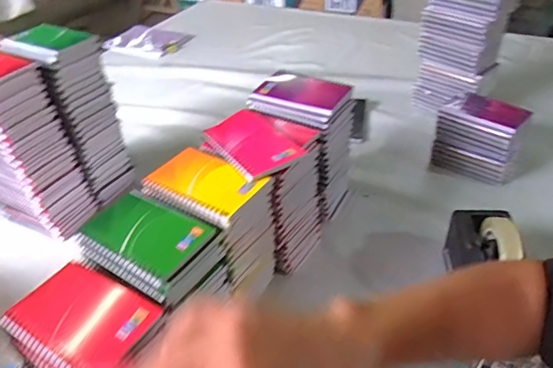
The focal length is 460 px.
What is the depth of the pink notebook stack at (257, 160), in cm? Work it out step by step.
Edge pixels: (233, 113), (315, 246)
Actual span ~ 22.4 cm
Span in pixels = sqrt((315 - 233)**2 + (246 - 113)**2) = 156 px
Distance = focal length * actual span / span in pixels = 460 * 22.4 / 156 = 66.1 cm
